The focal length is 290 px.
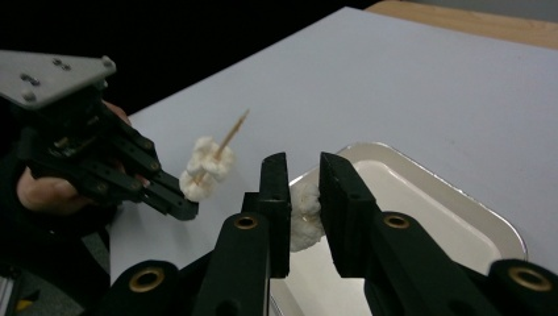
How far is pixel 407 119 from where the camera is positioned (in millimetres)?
296

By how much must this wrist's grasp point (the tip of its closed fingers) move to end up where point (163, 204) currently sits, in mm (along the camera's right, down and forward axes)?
(-96, 29, 105)

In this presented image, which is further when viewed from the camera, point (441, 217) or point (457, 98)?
point (457, 98)

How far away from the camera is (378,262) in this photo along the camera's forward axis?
0.066 metres

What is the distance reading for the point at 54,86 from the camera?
7.09 inches

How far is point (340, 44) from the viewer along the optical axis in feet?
1.515

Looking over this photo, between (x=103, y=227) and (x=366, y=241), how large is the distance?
311mm

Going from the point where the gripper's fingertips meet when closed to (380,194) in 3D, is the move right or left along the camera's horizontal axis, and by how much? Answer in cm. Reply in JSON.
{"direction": "right", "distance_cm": 7.7}

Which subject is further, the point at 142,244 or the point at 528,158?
the point at 142,244

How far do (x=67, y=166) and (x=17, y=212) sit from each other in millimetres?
80

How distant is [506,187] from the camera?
21.3cm

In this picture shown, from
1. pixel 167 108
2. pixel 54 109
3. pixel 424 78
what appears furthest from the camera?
pixel 167 108

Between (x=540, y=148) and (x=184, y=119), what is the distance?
16.13 inches

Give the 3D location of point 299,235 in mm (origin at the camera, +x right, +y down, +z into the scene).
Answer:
(7, 26, 95)

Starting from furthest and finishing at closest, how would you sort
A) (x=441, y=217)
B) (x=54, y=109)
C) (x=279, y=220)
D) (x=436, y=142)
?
(x=436, y=142)
(x=441, y=217)
(x=54, y=109)
(x=279, y=220)

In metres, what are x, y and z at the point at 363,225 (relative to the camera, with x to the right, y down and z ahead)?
(0.022, 0.018, 0.075)

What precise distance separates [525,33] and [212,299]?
492 mm

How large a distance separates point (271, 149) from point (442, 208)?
7.02 inches

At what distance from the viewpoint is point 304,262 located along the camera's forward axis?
0.215m

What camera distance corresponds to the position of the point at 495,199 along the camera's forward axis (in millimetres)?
209

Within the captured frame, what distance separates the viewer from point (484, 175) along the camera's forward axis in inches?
8.85

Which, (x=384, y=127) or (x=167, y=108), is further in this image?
(x=167, y=108)

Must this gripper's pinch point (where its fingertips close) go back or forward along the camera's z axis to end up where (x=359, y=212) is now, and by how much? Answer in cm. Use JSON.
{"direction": "back", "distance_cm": 3.8}

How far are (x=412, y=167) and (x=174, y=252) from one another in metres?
0.220

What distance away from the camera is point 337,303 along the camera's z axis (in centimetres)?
18.8

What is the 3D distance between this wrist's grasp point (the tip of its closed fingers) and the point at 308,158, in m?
0.185

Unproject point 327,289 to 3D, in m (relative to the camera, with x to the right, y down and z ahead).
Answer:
(0.034, 0.091, 0.197)
